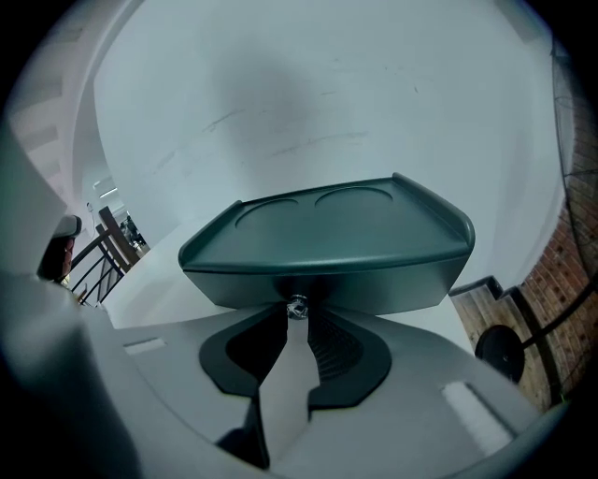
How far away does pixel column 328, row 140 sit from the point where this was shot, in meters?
Around 0.323 meters.
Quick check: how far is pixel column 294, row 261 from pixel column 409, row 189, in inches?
Somewhere around 5.8 inches.
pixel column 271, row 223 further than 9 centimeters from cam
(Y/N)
Y
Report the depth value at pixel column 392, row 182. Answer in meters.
Somewhere near 0.151 meters.
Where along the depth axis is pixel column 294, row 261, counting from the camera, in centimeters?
10.5 centimeters or so.
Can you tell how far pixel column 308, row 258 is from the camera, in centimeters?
Pixel column 308, row 258 sits about 10.4 centimeters away.
